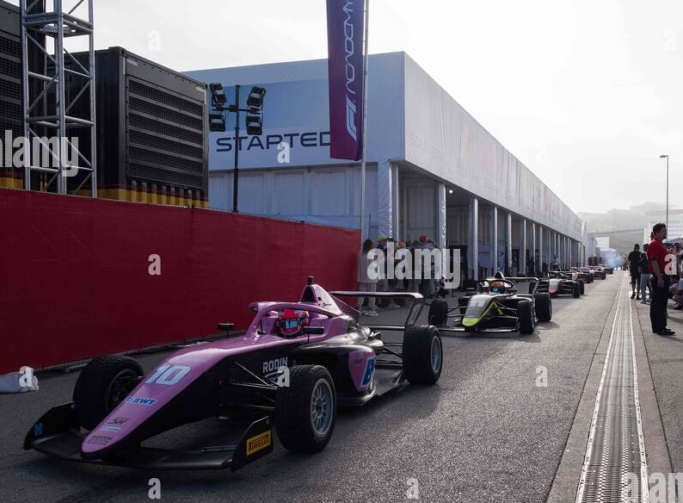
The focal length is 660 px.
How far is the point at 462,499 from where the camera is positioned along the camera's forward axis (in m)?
3.43

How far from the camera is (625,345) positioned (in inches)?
389

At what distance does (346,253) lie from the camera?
57.0ft

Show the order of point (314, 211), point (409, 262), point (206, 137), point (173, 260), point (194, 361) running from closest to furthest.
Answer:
1. point (194, 361)
2. point (173, 260)
3. point (206, 137)
4. point (409, 262)
5. point (314, 211)

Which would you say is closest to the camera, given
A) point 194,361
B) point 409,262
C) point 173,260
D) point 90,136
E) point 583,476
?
point 583,476

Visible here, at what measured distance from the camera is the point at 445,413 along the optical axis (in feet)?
18.1

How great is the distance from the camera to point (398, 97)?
23167mm

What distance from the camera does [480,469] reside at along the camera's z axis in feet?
13.0

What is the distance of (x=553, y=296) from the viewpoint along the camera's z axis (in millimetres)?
23839

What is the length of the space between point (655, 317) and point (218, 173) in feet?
68.1

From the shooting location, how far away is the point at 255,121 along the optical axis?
18950 millimetres

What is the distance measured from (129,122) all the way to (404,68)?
1186cm

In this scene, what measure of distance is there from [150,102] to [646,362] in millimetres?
11196

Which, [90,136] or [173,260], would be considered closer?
[173,260]

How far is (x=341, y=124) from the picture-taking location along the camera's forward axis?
18.2 metres

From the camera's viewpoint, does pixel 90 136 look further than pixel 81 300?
Yes

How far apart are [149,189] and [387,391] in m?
9.89

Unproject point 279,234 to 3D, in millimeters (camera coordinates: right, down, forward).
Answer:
(-1216, -315, 13469)

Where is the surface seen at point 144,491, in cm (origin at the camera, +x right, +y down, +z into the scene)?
(-112, 137, 381)

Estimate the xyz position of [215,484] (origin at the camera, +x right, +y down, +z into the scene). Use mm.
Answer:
(-740, 1378, 3896)

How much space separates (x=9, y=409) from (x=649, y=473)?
5.45 metres

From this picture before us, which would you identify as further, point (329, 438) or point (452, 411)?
point (452, 411)

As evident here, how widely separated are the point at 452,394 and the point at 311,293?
1.70m
